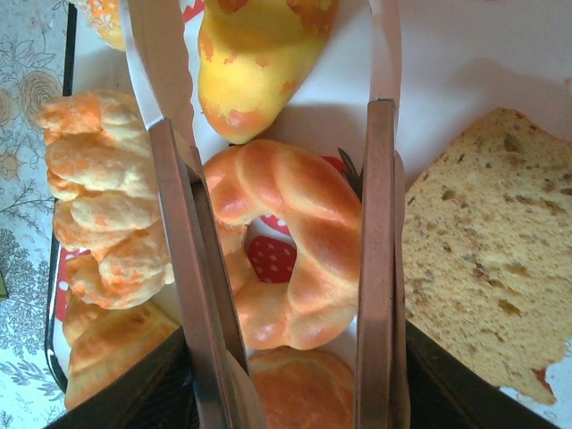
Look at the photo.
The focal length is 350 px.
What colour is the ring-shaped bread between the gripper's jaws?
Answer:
Golden brown
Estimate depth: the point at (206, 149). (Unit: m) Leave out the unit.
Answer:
0.19
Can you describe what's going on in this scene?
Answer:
A gripper is held over a tray of assorted breads and pastries, with a ring-shaped twisted roll between its jaws. A speckled slice lies on the right, and other rolls sit to the left, above and below. A patterned cloth shows along the left edge.
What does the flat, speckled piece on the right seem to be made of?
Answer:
Bread or cake
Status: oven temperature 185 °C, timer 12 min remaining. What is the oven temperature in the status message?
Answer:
The oven temperature is 185 °C.
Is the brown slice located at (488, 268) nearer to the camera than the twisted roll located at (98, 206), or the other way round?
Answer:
brown slice
